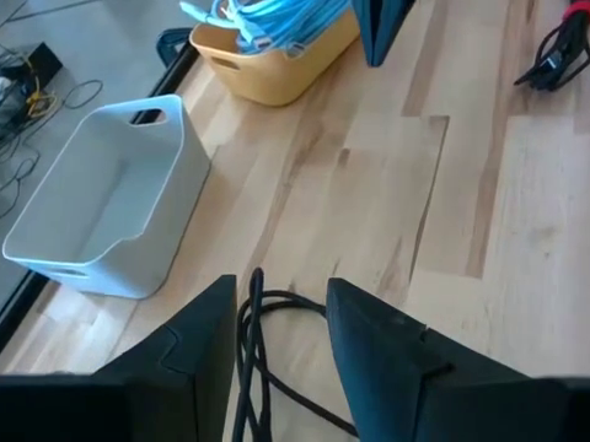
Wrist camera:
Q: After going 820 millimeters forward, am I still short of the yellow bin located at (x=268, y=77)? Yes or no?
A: no
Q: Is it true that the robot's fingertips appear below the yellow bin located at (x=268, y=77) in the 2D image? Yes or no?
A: yes
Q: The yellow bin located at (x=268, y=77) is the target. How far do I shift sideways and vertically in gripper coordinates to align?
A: right by 12 millimeters, up by 58 millimeters
